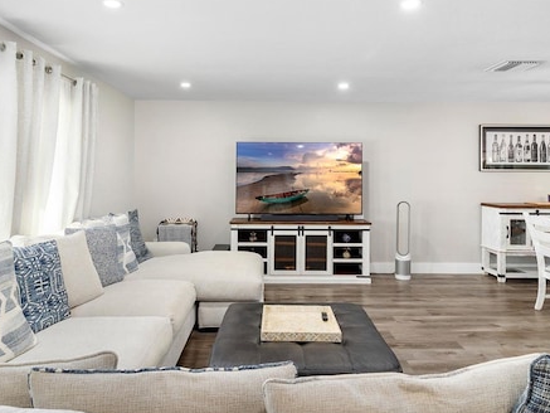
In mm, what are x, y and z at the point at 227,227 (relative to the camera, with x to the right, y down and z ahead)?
(-661, 282, 5815)

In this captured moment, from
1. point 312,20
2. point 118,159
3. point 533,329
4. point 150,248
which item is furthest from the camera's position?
point 118,159

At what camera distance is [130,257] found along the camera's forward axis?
11.9 feet

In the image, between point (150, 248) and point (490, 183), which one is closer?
point (150, 248)

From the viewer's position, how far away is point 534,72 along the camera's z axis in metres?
3.99

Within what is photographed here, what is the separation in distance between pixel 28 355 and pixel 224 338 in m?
0.92

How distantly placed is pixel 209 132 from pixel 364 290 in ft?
9.67

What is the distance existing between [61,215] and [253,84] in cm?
243

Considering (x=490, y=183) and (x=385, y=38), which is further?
(x=490, y=183)

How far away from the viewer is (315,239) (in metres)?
5.34

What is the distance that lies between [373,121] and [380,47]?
2.54m

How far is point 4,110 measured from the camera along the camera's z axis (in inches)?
109

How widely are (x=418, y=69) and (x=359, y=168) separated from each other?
5.86 feet

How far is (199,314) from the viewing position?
11.6 feet

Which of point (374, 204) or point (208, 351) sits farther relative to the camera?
point (374, 204)

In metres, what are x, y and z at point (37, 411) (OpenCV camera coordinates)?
(-0.44, 0.38, 0.80)

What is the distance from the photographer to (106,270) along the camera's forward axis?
3.18 metres

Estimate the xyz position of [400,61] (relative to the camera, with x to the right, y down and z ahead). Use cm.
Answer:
(114, -132, 367)

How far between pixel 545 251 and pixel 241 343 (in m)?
3.38

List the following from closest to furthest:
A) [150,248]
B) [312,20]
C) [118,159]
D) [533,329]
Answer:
[312,20] → [533,329] → [150,248] → [118,159]

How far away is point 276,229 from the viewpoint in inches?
211

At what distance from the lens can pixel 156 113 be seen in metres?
5.76

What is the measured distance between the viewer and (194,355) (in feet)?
10.1
